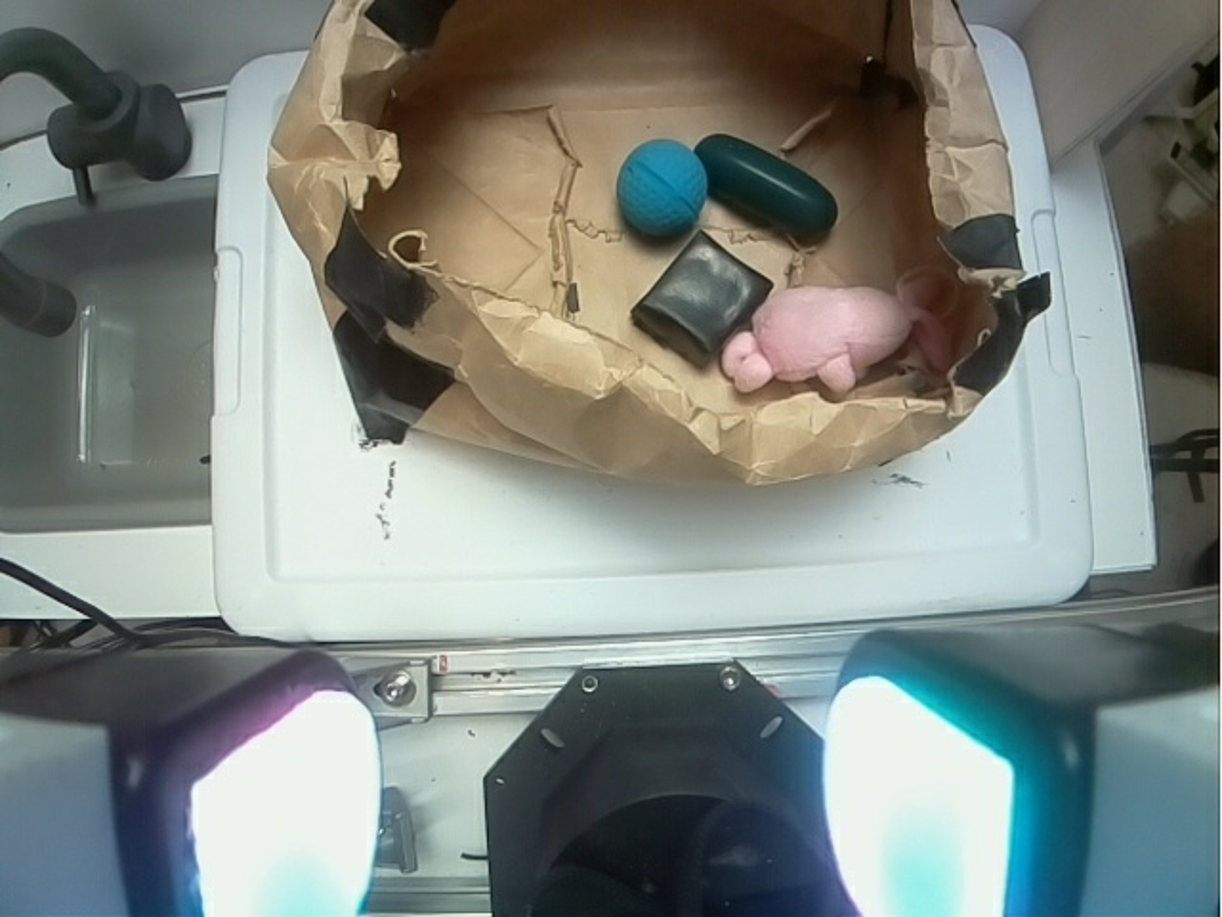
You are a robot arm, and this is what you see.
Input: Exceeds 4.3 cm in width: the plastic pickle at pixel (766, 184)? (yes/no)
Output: no
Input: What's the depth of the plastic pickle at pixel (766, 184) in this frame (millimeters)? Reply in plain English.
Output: Along the camera's viewing axis, the plastic pickle at pixel (766, 184) is 282 mm out.
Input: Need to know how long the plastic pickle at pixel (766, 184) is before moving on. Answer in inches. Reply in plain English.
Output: In the real world, the longest dimension of the plastic pickle at pixel (766, 184) is about 2.7 in.
